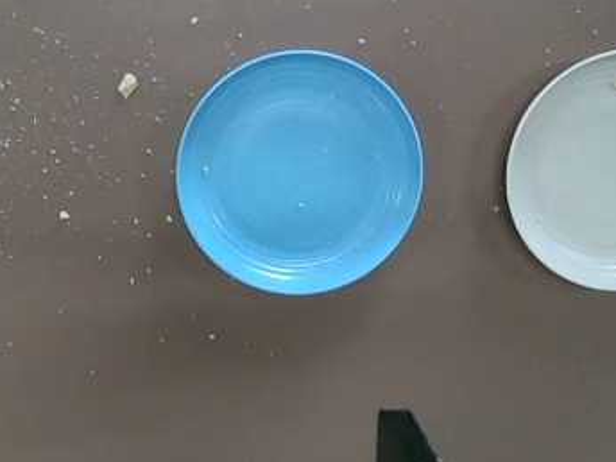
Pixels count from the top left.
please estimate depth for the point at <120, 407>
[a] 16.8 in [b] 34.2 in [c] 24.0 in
[c]
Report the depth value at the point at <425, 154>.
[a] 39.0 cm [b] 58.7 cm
[b]
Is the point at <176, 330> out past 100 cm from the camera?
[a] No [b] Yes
[a]
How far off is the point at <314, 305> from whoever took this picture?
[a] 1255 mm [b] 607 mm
[b]
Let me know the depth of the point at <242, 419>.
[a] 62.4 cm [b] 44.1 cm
[a]
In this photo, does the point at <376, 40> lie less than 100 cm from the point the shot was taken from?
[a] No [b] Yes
[b]
